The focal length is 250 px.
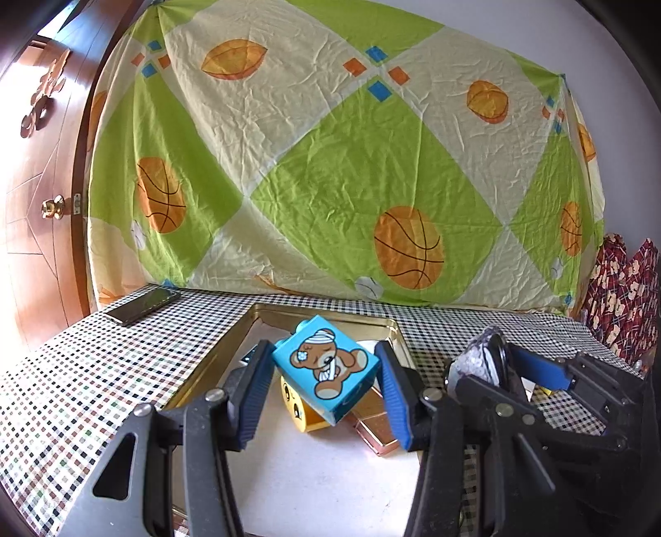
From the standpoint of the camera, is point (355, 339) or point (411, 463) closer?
point (411, 463)

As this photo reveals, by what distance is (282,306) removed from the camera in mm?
347

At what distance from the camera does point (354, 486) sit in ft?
0.45

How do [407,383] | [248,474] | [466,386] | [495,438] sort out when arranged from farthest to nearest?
[248,474], [466,386], [407,383], [495,438]

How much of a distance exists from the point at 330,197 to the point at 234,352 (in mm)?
301

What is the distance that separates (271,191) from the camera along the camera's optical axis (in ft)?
1.40

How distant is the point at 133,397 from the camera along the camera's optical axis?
0.18 meters

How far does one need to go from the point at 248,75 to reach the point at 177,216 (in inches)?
12.38

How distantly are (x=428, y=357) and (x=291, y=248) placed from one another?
1.013 feet

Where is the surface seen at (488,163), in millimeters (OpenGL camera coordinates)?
(351, 252, -408)

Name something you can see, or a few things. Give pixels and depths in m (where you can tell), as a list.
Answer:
- gold tray (330,318)
- sheet (330,165): 0.410 m
- phone (142,306): 0.371 m
- blue block (326,368): 0.100 m
- copper bar (378,426): 0.182 m
- yellow block (299,413): 0.180 m

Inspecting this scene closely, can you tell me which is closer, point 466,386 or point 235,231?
point 466,386

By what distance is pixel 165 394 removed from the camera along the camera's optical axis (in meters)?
0.20

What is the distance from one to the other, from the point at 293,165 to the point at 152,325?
359mm

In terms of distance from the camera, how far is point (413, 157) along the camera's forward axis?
1.338ft

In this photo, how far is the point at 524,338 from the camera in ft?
1.27

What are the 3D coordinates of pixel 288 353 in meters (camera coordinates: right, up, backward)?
(-0.015, -0.031, -0.107)

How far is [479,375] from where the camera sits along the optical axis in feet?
0.36
